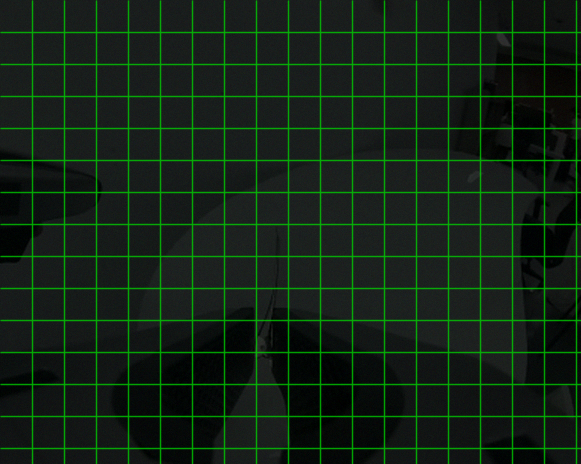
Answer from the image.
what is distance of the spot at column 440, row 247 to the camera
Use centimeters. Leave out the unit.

35.3

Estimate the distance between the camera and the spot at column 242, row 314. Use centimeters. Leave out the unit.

10.7

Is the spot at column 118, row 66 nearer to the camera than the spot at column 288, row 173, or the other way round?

spot at column 118, row 66

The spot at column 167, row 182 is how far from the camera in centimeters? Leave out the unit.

43.7

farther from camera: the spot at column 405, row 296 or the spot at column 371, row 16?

spot at column 371, row 16

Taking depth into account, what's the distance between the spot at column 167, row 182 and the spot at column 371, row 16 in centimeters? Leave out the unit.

75.4

